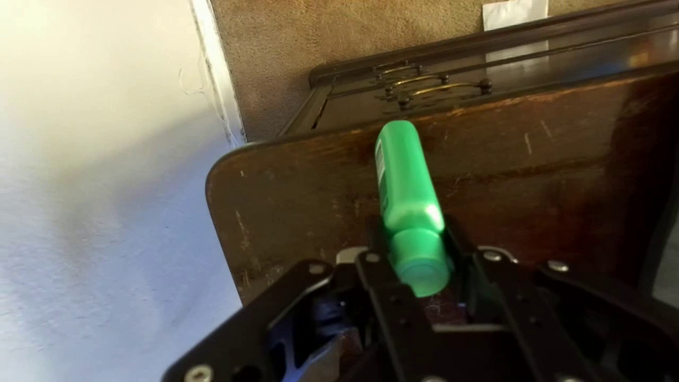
Operator: Which is farther out, the slim green bottle near (406, 175) or pixel (120, 111)?
Robot: Pixel (120, 111)
Operator: Of pixel (485, 147) and pixel (11, 229), which has the smaller depth?
Robot: Pixel (485, 147)
Operator: Determine the additional camera distance of pixel (203, 162) over pixel (565, 107). Measure in mm. No need to be exact.
Robot: 570 millimetres
Operator: How do pixel (637, 127) and pixel (14, 34) compare, which is closer to the camera?
Robot: Pixel (637, 127)
